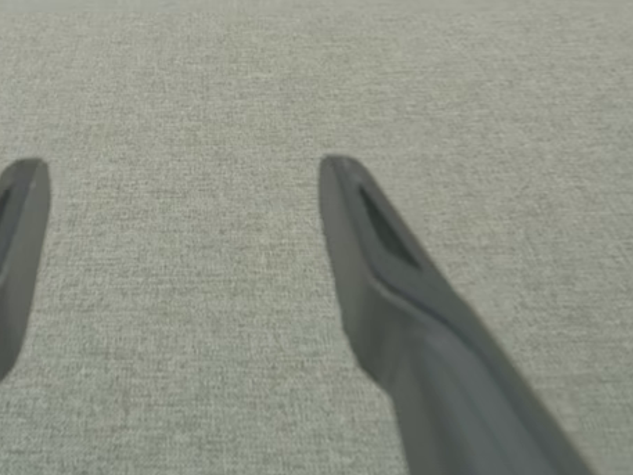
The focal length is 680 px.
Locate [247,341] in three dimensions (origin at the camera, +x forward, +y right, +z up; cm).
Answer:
(20.5, -2.1, -3.0)

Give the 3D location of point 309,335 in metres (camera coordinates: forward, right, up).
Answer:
(0.209, -0.003, -0.028)

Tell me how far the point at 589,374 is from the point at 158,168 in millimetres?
151

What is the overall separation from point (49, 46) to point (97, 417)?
21.4 centimetres

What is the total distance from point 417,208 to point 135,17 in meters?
0.200

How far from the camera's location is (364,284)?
88 millimetres

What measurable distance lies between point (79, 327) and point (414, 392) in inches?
5.74

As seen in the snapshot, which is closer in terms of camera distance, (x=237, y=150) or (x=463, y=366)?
(x=463, y=366)

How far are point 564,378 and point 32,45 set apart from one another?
0.272 metres

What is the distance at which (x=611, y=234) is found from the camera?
0.810 feet

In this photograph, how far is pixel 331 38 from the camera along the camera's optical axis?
33.3cm

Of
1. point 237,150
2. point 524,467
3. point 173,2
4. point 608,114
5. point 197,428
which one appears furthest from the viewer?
point 173,2

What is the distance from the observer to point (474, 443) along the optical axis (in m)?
0.071

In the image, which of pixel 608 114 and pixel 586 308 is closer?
pixel 586 308

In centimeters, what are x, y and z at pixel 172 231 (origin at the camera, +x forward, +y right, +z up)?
(23.1, -4.9, 0.1)

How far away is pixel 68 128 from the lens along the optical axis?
0.266m

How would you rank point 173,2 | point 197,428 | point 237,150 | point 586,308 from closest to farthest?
point 197,428 → point 586,308 → point 237,150 → point 173,2

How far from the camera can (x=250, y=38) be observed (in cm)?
33.0

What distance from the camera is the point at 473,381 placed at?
75 millimetres

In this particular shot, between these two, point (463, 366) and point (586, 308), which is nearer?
point (463, 366)

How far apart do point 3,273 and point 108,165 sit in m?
0.184

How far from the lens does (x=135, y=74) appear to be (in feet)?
0.981

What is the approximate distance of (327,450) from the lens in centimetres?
18.7
